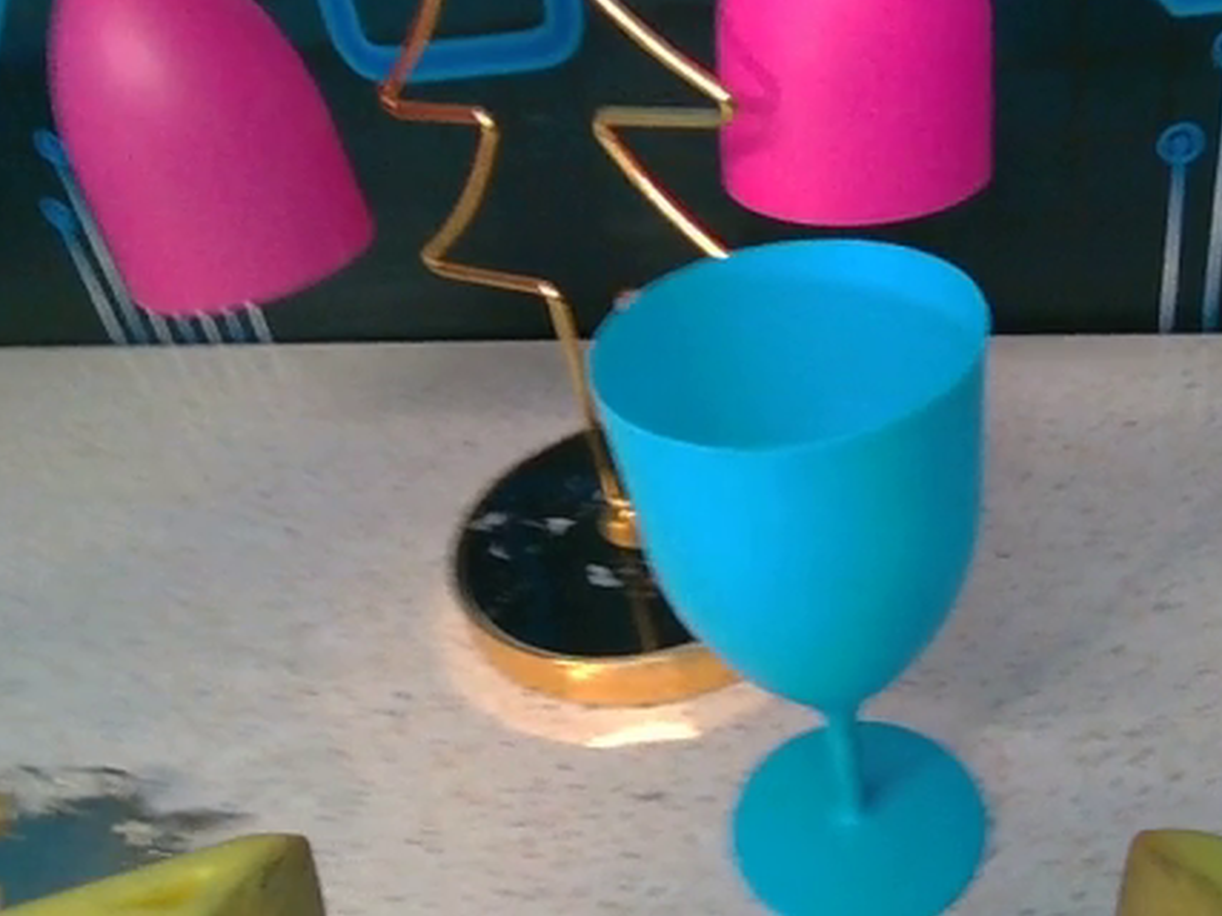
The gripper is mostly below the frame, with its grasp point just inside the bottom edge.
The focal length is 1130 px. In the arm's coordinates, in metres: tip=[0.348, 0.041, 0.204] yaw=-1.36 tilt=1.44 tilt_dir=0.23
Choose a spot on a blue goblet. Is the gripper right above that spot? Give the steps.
Blue goblet: pixel (799, 493)
Where the gripper would land: below the image
Offset right in the image ≈ 0.010 m
Offset up in the image ≈ 0.110 m
Image right, in the arm's axes = (cos(yaw), sin(yaw)) = (cos(-1.36), sin(-1.36)) = (0.209, -0.978)
Image up, in the arm's axes = (-sin(yaw), cos(yaw)) = (0.978, 0.209)
Move = offset right × image right + offset up × image up = 0.010 × (0.209, -0.978) + 0.110 × (0.978, 0.209) = (0.110, 0.013) m
New position = tip + move = (0.348, 0.041) + (0.110, 0.013) = (0.458, 0.054) m
Distance to move = √(0.110² + 0.013²) = 0.111 m
Lined up (within 0.02 m)? 0.111 ≥ 0.02, so no
